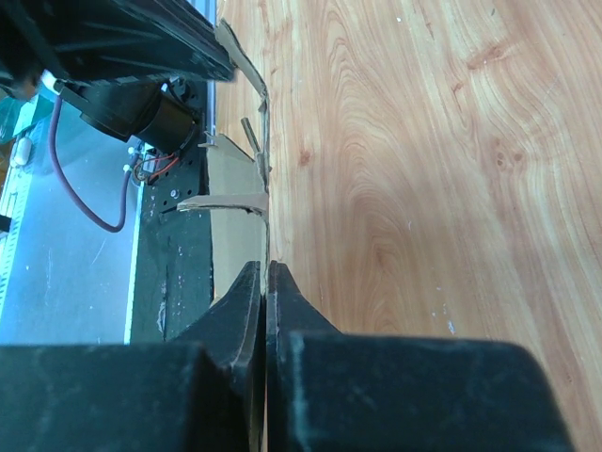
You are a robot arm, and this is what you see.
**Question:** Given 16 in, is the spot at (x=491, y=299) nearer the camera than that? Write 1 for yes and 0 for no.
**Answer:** 1

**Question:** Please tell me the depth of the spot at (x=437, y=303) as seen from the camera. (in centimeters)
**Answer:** 28.7 cm or so.

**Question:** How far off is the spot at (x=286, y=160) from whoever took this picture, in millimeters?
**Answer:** 402 mm.

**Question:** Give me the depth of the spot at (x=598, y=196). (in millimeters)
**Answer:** 260 mm or so.

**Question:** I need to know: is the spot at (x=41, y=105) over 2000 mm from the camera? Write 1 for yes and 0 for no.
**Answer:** 0

